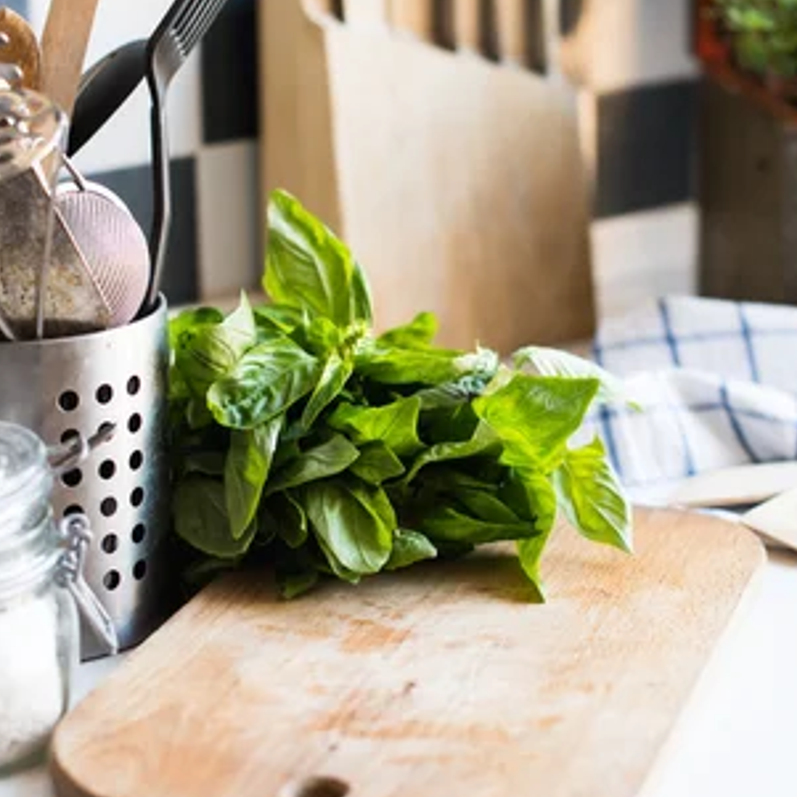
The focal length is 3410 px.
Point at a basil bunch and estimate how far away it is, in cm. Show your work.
Pixel: (369, 430)
Edge pixels: (173, 387), (618, 488)
Apparent span = sqrt((618 - 173)^2 + (488 - 387)^2) = 456 px
Actual span: about 19.0 cm
Depth = focal length * actual span / apparent span = 3410 * 19.0 / 456 = 142.1 cm
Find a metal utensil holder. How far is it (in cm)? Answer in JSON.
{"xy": [62, 414], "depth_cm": 135.4}
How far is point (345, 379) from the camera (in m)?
1.423
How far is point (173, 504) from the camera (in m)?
1.427
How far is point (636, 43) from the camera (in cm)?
203.3
